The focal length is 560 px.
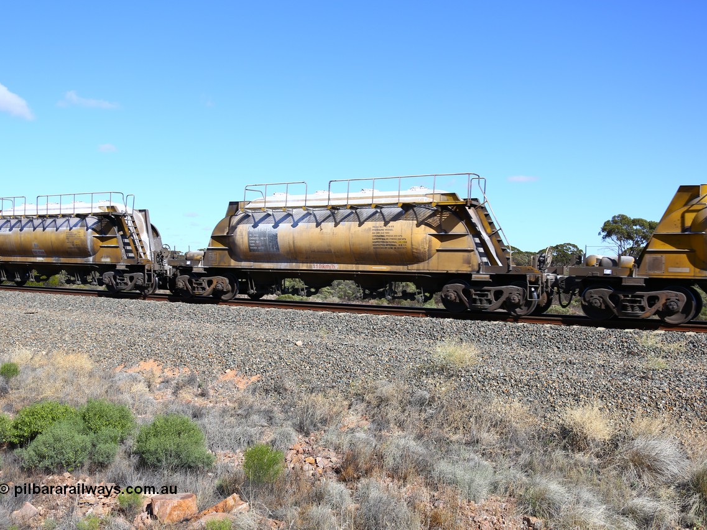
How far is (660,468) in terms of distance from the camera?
606 centimetres

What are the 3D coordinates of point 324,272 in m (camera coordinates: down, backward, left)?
(0.23, -17.41, 0.90)

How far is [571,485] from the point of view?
5.91 metres

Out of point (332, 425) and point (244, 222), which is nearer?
point (332, 425)

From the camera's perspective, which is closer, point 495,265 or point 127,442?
point 127,442

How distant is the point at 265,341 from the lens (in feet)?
38.0

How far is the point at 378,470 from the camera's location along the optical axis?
6.36 metres

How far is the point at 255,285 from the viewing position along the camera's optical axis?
19546 mm

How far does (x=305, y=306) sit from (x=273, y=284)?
253 cm

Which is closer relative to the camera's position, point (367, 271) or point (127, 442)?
point (127, 442)

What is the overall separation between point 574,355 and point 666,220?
540cm

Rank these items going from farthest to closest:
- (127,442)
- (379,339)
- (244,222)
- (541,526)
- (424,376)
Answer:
(244,222) → (379,339) → (424,376) → (127,442) → (541,526)

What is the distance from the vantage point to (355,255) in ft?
54.7

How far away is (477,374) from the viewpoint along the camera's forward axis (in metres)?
8.89

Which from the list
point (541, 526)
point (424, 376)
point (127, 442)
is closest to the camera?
point (541, 526)

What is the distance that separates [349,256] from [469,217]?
375cm

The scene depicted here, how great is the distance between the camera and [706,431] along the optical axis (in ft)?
22.4

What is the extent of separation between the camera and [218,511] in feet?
18.4

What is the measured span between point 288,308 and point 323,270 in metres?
1.56

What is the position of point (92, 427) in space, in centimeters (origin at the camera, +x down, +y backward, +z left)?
(201, -703, 323)

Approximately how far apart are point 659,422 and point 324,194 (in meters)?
12.4

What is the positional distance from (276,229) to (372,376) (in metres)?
9.49

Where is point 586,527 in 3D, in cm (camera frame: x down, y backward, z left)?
(241, -512, -213)
